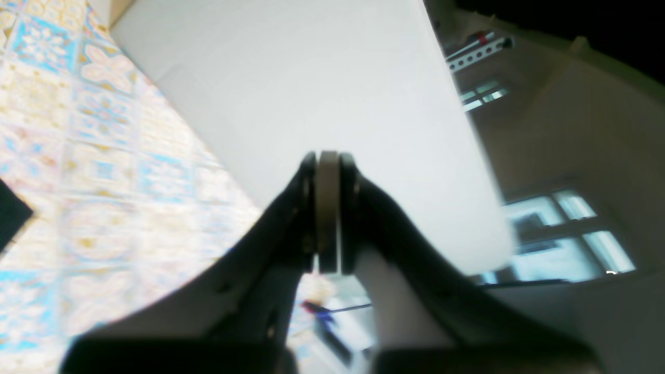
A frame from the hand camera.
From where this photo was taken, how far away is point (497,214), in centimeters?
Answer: 51.2 cm
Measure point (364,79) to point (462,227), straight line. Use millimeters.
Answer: 326 mm
